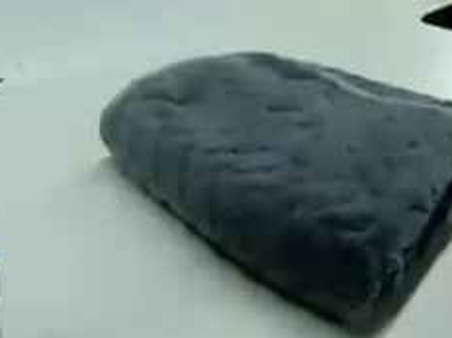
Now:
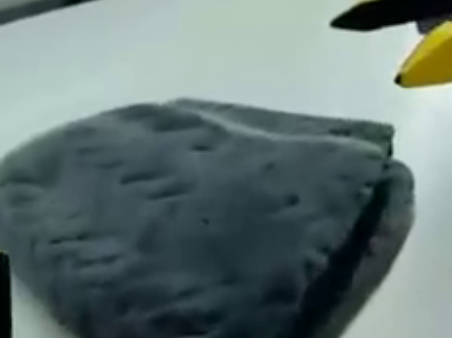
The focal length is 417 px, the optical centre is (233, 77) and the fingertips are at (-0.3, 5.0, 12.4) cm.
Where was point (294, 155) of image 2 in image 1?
[403, 113]
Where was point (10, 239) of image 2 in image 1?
[157, 148]
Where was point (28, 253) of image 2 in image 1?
[179, 160]
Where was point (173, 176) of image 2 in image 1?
[310, 113]
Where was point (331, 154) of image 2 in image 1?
[436, 116]
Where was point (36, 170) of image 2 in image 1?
[178, 92]
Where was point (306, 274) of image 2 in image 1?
[432, 196]
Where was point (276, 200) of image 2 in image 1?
[400, 142]
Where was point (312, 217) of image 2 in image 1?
[432, 157]
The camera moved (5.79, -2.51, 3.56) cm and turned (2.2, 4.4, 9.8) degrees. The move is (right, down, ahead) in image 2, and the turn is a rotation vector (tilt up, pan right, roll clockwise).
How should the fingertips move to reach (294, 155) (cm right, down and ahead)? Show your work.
In image 1: (403, 113)
Lens distortion: too large to triangulate
Depth by eye ~ 21.0 cm
Right of the camera = (x - centre x) * depth / focal length = (294 - 233) * 21.0 / 417 = 3.1 cm
Down from the camera = (y - centre y) * depth / focal length = (155 - 77) * 21.0 / 417 = 3.9 cm
From the fingertips = (right, down, depth) - fingertips = (3.1, 3.9, 21.0) - (-0.3, 5.0, 12.4) = (3.4, -1.1, 8.6) cm
Would closing now pinch that exact spot? no
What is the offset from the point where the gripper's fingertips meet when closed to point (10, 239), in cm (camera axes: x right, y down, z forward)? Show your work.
In image 1: (157, 148)
Lens distortion: too large to triangulate
Depth by eye ~ 16.6 cm
Right of the camera ~ -10.6 cm
Down from the camera ~ 7.7 cm
From the fingertips = (right, down, depth) - fingertips = (-10.6, 7.7, 16.6) - (-0.3, 5.0, 12.4) = (-10.3, 2.7, 4.2) cm
Would closing now pinch that exact spot? no
